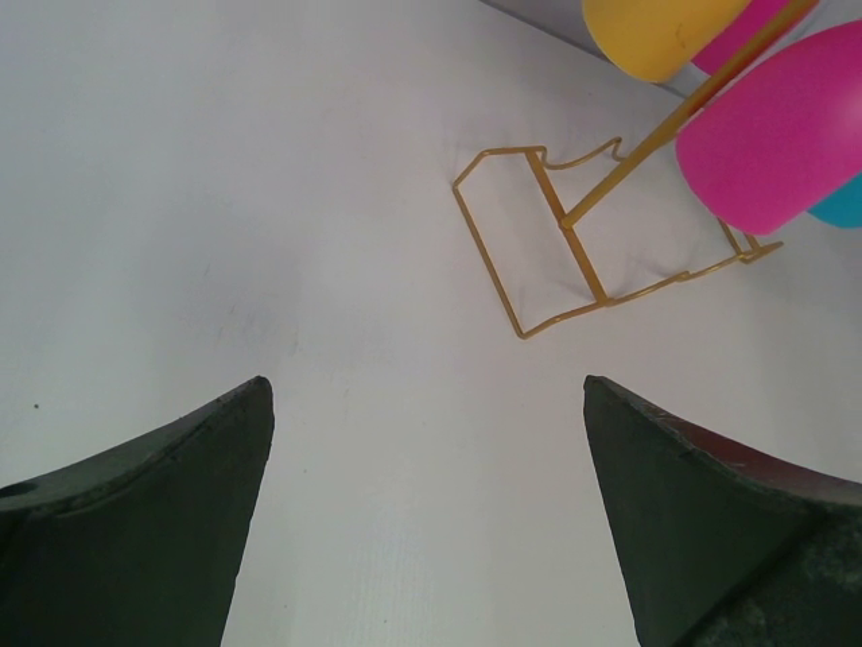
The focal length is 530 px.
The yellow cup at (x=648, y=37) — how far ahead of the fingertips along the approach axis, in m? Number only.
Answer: 0.241
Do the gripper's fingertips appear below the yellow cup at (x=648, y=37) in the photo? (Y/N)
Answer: Y
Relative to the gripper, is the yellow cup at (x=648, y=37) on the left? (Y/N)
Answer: N
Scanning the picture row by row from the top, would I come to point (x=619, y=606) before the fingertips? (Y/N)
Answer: N
